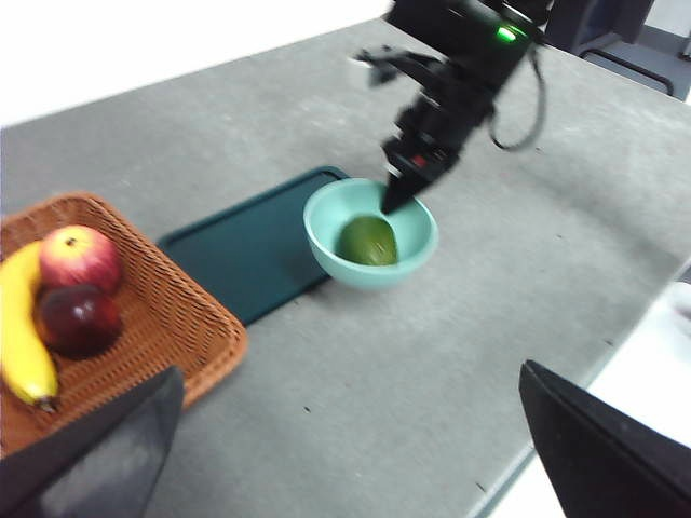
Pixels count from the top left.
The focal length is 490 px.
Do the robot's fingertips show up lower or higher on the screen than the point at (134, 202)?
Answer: Lower.
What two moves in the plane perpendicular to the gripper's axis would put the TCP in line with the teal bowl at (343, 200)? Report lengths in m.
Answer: Left by 0.01 meters, then down by 0.05 meters.
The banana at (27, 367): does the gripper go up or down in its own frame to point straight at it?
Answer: Down.
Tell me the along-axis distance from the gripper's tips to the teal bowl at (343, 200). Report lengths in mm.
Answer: 403 millimeters.
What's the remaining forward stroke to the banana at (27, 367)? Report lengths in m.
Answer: 0.24 meters.
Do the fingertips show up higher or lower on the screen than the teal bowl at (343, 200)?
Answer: Lower.
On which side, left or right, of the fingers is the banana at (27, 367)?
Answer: Left.
